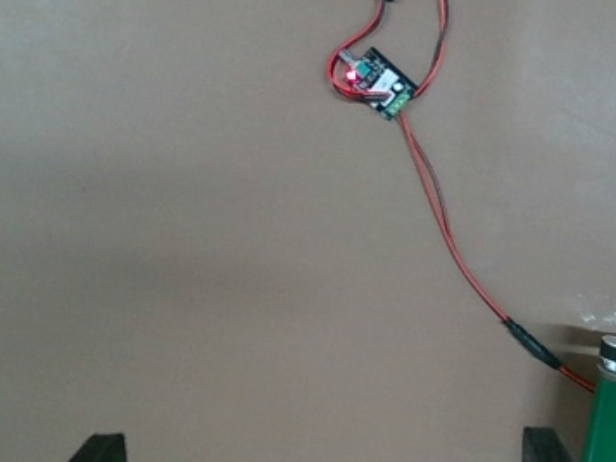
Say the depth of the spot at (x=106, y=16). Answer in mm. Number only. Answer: 530
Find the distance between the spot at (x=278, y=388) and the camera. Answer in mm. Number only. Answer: 567
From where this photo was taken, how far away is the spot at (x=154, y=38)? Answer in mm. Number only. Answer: 530
